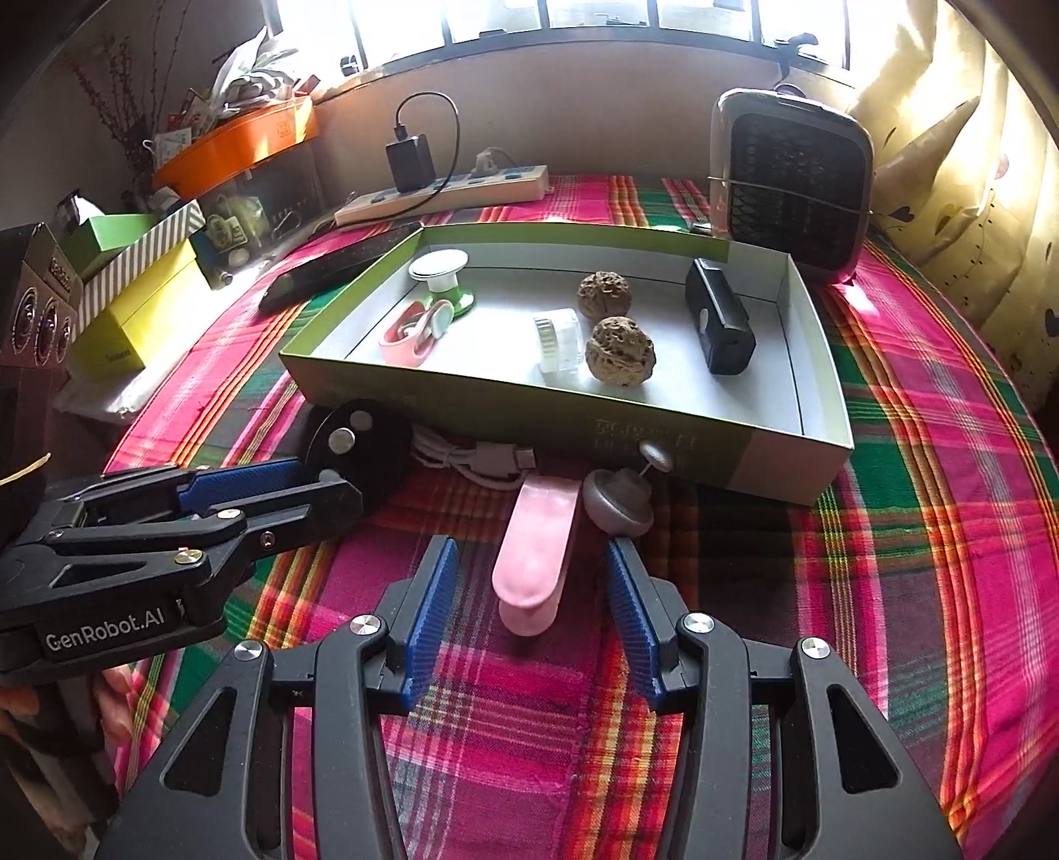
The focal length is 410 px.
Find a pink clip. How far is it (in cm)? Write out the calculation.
Position in the image: (538, 542)
Edge pixels: (500, 548), (568, 562)
Apparent size = √((568 - 500)² + (562 - 548)²) = 69 px
Real size ≈ 1.9 cm
Distance from the camera = focal length · real size / apparent size = 410 · 1.9 / 69 = 11.3 cm
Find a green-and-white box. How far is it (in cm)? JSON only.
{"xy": [766, 431], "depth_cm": 10.8}
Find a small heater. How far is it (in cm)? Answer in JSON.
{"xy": [792, 165], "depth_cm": 16.9}
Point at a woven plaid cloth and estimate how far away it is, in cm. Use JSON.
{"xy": [509, 780], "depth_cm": 8.6}
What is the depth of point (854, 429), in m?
0.14
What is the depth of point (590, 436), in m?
0.14
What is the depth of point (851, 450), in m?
0.10
